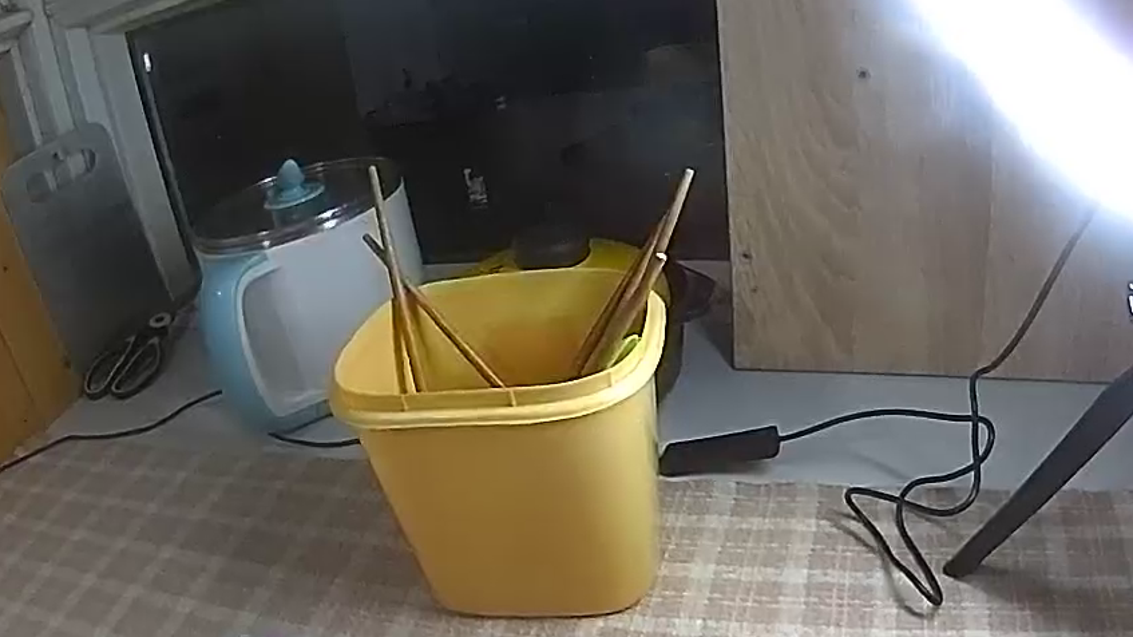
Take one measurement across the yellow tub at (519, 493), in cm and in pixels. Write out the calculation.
Actual size ≈ 17.1 cm
Opposite edges: (491, 615), (499, 274)
Size in pixels = √((499 - 491)² + (615 - 274)²) = 341 px
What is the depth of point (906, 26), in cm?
44.6
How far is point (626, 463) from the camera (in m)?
0.347
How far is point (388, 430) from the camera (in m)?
0.329
